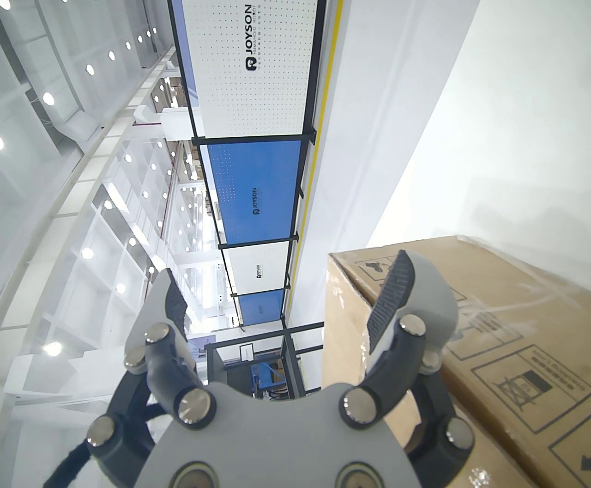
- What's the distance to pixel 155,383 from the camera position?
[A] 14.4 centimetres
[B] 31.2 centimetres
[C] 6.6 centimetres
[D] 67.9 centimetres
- [C] 6.6 centimetres
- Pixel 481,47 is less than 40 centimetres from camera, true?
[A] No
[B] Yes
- [B] Yes
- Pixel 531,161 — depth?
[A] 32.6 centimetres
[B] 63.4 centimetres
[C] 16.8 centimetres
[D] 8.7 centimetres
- [C] 16.8 centimetres
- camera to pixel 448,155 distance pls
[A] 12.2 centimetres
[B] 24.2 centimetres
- [B] 24.2 centimetres
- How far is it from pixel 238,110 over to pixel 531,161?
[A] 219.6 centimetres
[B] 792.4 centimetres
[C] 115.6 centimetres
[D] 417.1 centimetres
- [A] 219.6 centimetres
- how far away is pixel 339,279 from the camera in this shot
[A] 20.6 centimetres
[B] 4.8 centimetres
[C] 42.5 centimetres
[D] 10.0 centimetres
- [A] 20.6 centimetres
